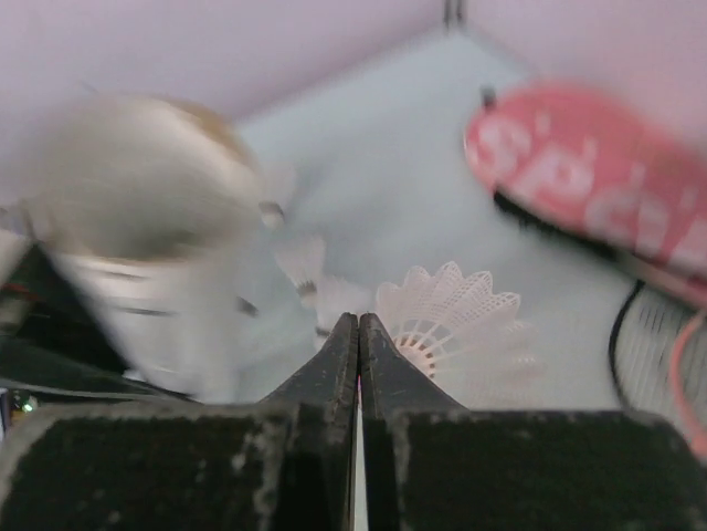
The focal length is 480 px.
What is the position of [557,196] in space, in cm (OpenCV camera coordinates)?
(24.9, -8.4, 57.6)

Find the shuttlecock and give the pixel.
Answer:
(446, 315)

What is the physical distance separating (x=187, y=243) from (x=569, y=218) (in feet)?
1.666

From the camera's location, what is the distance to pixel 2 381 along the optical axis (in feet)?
0.783

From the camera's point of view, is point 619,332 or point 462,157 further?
point 462,157

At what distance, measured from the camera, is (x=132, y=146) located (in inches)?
6.34

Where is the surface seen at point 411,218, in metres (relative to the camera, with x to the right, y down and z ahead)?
(0.074, -0.060, 0.603)

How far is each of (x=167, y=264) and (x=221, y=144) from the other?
46 mm

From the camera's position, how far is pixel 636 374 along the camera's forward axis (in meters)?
0.465

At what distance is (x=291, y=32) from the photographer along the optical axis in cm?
72.7

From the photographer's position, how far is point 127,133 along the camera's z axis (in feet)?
0.529

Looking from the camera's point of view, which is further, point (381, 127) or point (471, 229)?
point (381, 127)

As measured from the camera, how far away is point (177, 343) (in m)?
0.209

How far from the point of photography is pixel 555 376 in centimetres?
47.7

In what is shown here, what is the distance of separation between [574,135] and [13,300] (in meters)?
0.633

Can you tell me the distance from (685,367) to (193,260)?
1.643 ft

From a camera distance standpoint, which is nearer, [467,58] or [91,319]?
[91,319]

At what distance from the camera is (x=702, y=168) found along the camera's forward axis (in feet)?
1.890
